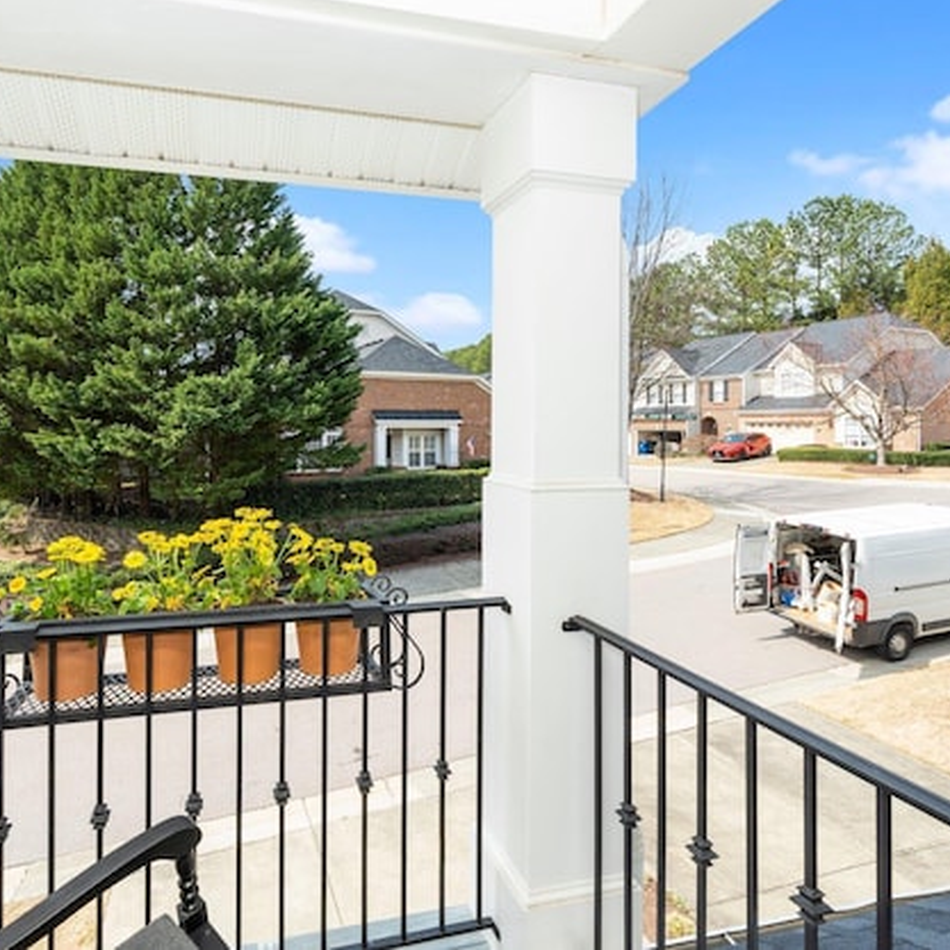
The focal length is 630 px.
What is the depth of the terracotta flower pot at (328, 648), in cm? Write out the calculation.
Edge pixels: (297, 648), (360, 648)
True span ≈ 14.0 cm
Span in pixels = 360 − 297 = 63 px
Depth = focal length × true span ÷ span in pixels = 630 × 14.0 ÷ 63 = 140.0 cm
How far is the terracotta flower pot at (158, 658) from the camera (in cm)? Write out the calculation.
Edge pixels: (125, 662), (193, 662)
True span ≈ 14.2 cm
Span in pixels = 193 − 125 = 68 px
Depth = focal length × true span ÷ span in pixels = 630 × 14.2 ÷ 68 = 131.6 cm
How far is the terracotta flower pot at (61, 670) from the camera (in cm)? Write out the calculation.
Edge pixels: (30, 668), (100, 668)
True span ≈ 13.8 cm
Span in pixels = 100 − 30 = 70 px
Depth = focal length × true span ÷ span in pixels = 630 × 13.8 ÷ 70 = 124.2 cm
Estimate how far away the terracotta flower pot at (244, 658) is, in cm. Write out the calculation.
Edge pixels: (216, 652), (282, 652)
True span ≈ 14.7 cm
Span in pixels = 282 − 216 = 66 px
Depth = focal length × true span ÷ span in pixels = 630 × 14.7 ÷ 66 = 140.3 cm
